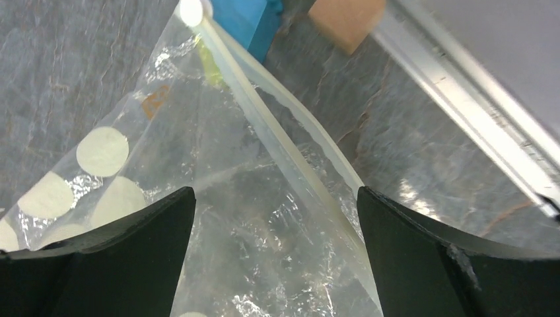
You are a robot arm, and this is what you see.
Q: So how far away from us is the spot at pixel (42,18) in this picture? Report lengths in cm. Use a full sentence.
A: The estimated depth of the spot at pixel (42,18) from the camera is 23.8cm.
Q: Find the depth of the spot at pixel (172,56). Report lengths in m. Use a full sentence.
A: The range from the camera to the spot at pixel (172,56) is 0.212m.
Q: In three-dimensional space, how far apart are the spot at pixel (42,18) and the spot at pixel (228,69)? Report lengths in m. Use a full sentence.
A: The direct distance between the spot at pixel (42,18) and the spot at pixel (228,69) works out to 0.191m.
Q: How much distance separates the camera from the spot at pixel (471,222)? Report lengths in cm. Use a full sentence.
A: Measured from the camera, the spot at pixel (471,222) is 17.7cm away.
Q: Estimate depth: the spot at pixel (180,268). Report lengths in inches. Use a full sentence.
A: Measured from the camera, the spot at pixel (180,268) is 5.0in away.
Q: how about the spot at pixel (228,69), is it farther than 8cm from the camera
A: yes
